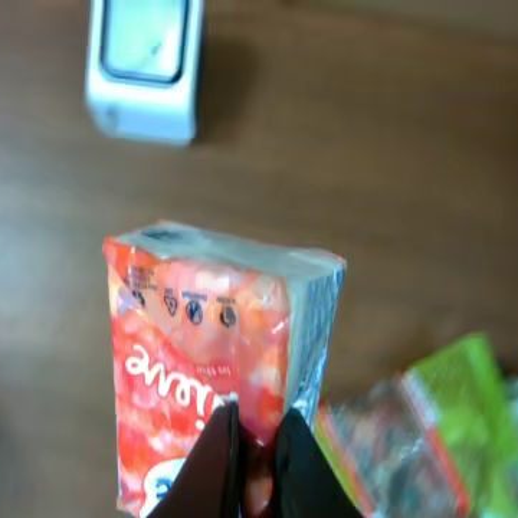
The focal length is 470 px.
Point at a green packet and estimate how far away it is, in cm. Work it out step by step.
Location: (453, 383)
Edges: (438, 453), (515, 422)
Size in the image = √((515 - 438)² + (453 - 422)²) = 83 px
Actual size ≈ 6.8 cm
Distance = focal length × actual size / size in the image = 470 × 6.8 / 83 = 38.5 cm
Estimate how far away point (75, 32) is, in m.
0.465
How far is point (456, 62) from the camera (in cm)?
46.5
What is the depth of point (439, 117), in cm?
45.5
